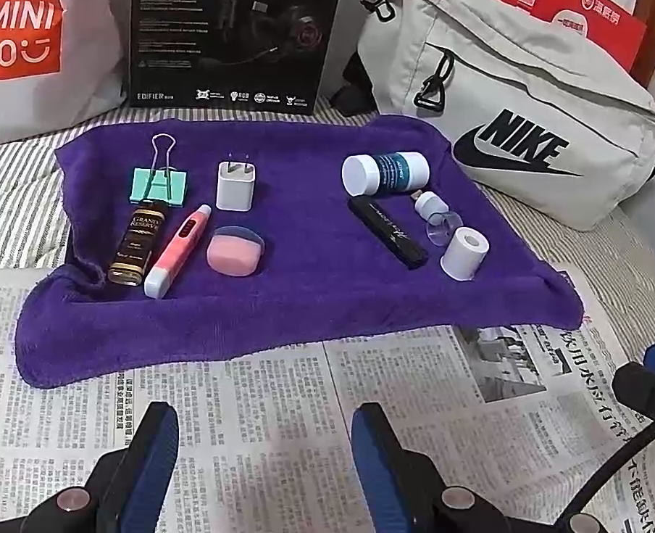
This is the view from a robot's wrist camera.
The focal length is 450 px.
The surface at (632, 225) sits 0.552 m from the camera.
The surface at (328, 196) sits 0.377 m from the camera.
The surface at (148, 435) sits 0.091 m from the camera.
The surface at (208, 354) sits 0.238 m from the camera.
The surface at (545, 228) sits 0.453 m from the camera.
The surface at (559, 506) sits 0.214 m from the camera.
